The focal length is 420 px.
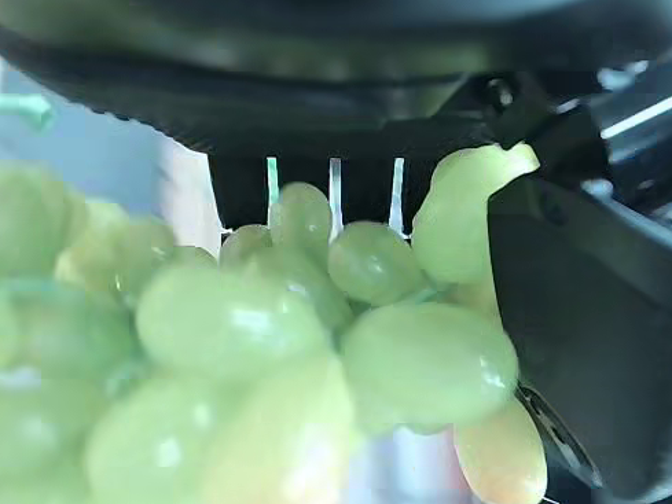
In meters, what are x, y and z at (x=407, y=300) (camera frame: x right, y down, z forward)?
(0.014, 0.009, 0.079)

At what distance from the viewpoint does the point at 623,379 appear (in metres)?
0.06

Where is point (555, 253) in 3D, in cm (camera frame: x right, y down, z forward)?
(3.1, 0.0, 6.1)

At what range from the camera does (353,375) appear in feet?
0.23

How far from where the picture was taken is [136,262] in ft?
0.26

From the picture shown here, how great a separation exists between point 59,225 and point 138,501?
48mm

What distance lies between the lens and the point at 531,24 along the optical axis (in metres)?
0.05

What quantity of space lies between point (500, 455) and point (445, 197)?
57 mm

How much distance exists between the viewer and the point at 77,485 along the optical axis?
0.06 meters

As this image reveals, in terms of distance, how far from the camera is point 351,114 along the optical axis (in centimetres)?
5.9

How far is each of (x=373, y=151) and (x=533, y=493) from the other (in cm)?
8.0

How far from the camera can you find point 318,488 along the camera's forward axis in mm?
61

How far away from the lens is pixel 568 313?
63 mm

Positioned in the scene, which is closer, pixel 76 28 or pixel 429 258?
pixel 76 28

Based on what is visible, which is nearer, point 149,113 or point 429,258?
point 149,113

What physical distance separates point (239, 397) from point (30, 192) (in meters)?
0.05
